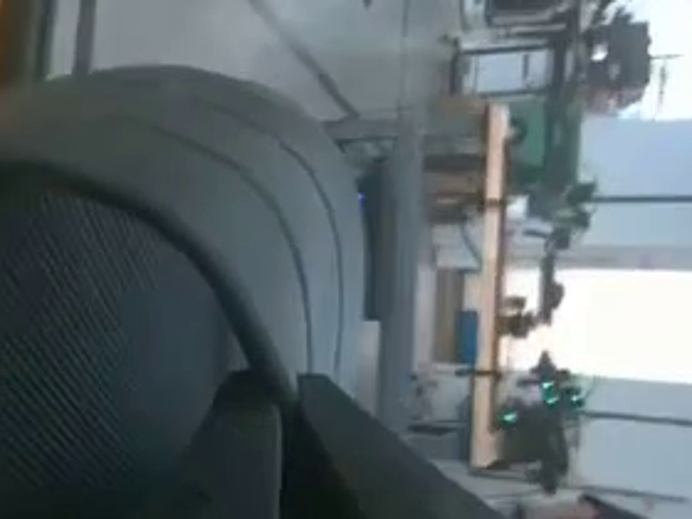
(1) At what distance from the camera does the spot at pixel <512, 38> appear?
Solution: It's 427.2 centimetres away.
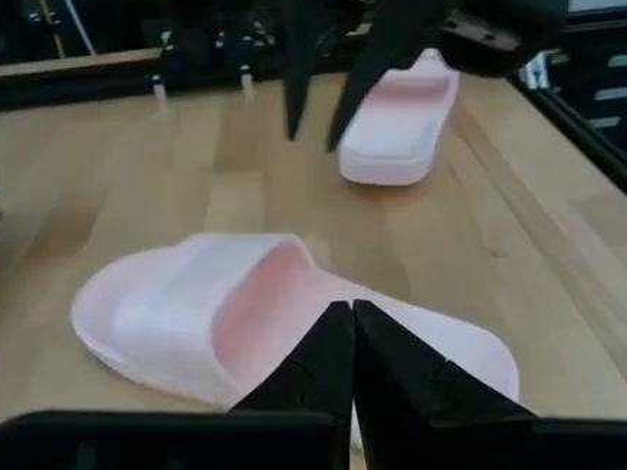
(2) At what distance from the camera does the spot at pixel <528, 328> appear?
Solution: It's 27.2 centimetres away.
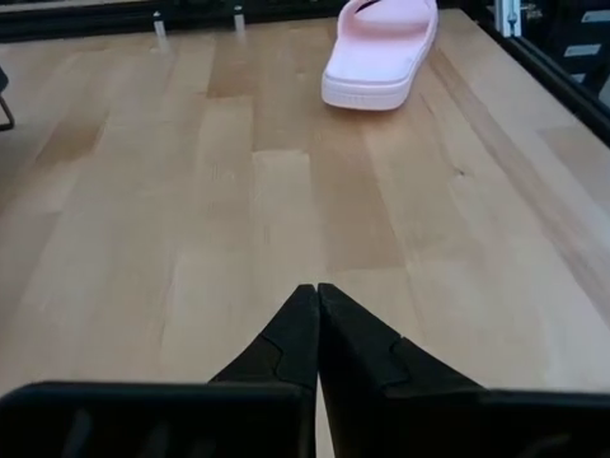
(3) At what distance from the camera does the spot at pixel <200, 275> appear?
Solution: It's 24.8 centimetres away.
